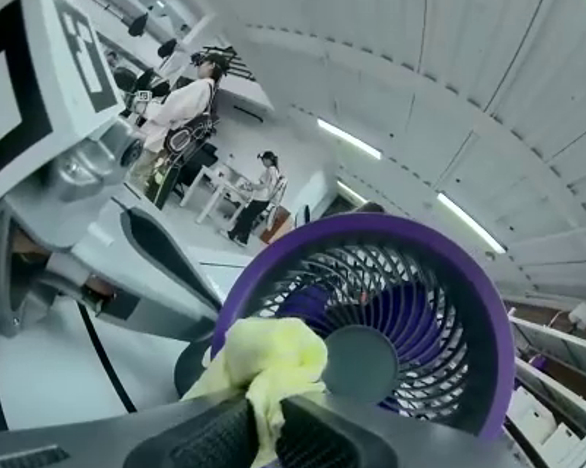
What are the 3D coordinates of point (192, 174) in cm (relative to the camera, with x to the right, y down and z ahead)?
(-170.1, -107.0, 360.1)

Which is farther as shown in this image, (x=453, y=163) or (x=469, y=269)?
(x=453, y=163)

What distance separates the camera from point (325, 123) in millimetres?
3582

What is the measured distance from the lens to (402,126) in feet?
9.707

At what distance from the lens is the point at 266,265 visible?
0.412ft

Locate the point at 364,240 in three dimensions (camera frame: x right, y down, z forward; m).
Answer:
(0.040, 0.003, 0.123)

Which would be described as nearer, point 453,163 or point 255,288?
point 255,288

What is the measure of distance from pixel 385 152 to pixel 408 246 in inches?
171.40

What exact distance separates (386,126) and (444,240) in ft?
12.380

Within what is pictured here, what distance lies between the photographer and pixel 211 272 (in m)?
0.351

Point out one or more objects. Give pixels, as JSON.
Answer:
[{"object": "fan", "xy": [425, 296]}, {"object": "grey hub", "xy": [358, 363]}]

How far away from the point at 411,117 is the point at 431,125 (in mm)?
292

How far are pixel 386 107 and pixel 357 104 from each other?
53.9 cm

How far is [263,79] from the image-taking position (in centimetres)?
413.0

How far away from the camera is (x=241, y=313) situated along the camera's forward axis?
0.116 meters

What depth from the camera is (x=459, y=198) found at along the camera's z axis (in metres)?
3.207

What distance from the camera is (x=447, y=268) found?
104mm

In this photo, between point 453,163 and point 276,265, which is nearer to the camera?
point 276,265
